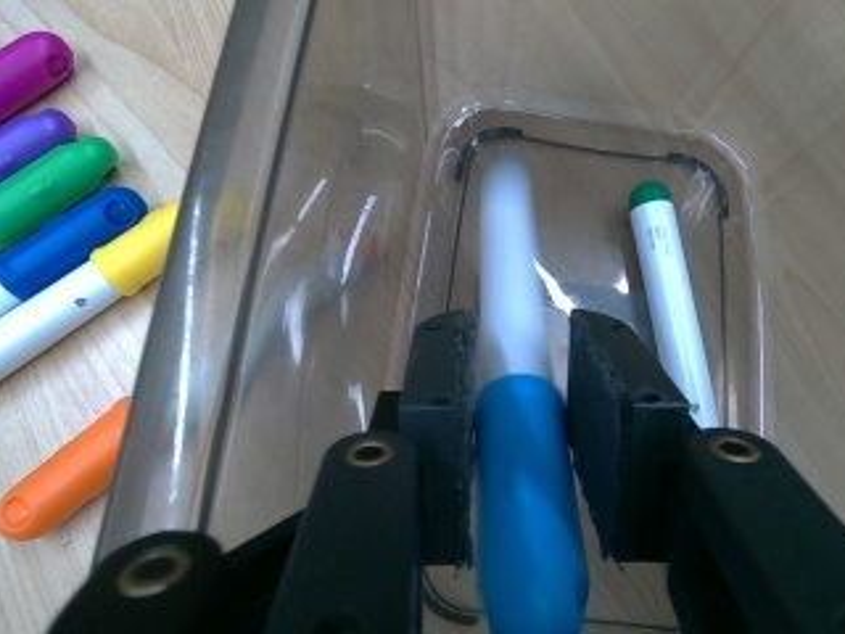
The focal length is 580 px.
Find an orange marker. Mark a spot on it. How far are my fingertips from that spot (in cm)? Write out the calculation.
Where the fingertips would meet: pixel (517, 351), depth ≈ 11.2 cm
Orange marker: pixel (69, 479), depth ≈ 16.3 cm
Forward = object depth - fingertip depth = 16.3 - 11.2 = 5.1 cm
Right of the fingertips ≈ -12.4 cm
Down from the fingertips ≈ 4.0 cm
Straight-line distance = √(forward² + right² + down²) = √(5.1² + (-12.4)² + 4.0²) = 14.0 cm
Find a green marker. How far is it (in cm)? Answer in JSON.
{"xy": [51, 186], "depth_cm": 18.4}
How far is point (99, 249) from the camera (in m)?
0.18
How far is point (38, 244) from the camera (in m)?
0.18
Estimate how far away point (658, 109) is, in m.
0.23
